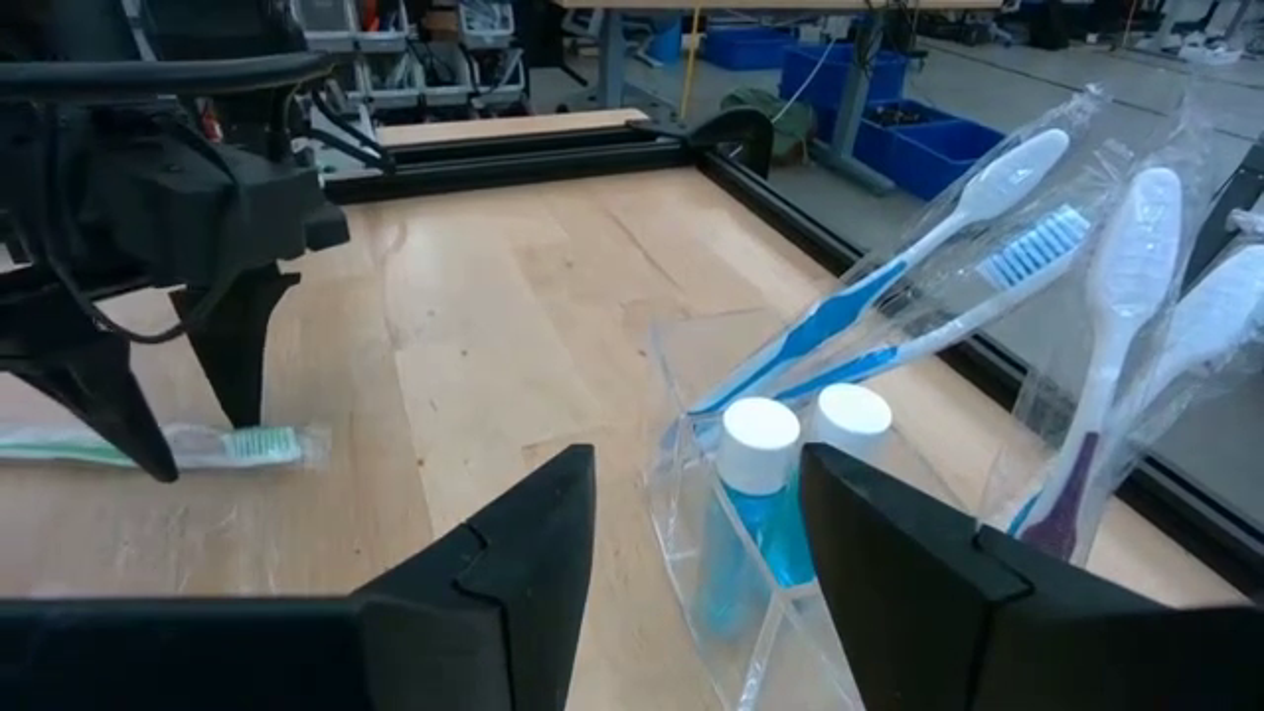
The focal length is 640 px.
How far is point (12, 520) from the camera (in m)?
0.26
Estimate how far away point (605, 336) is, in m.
0.38
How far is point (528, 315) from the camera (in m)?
0.39
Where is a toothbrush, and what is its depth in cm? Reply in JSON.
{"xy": [1012, 176], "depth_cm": 18.2}
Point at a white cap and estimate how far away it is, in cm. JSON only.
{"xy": [757, 453], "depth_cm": 18.3}
